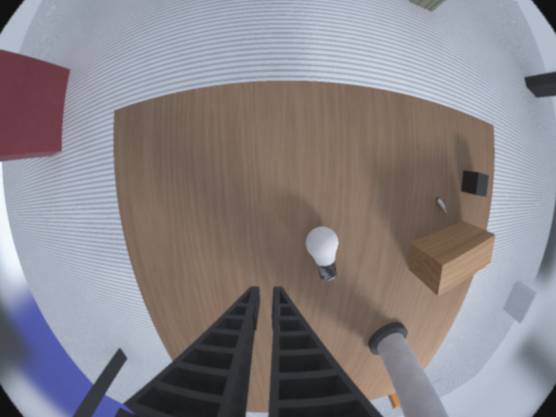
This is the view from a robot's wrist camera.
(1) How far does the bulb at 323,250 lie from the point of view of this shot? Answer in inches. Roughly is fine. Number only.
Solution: 10
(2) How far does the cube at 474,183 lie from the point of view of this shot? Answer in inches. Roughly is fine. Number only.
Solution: 9
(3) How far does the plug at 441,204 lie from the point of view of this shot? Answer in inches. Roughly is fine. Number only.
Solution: 10
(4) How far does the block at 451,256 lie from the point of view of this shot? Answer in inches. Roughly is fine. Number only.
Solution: 8
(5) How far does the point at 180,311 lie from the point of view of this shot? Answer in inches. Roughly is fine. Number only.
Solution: 12
